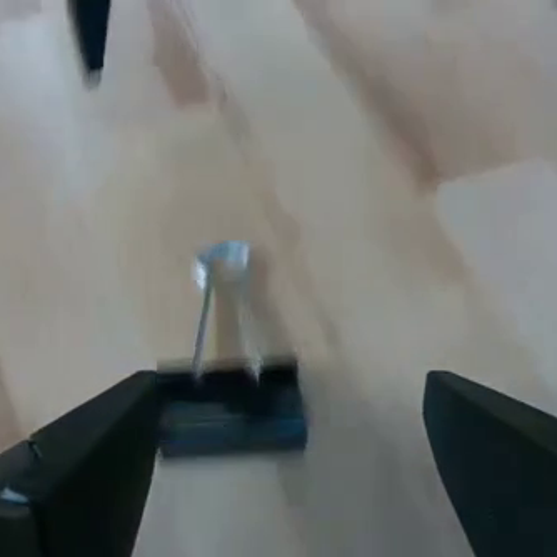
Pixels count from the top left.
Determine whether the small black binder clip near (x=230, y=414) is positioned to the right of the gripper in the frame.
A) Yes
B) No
B
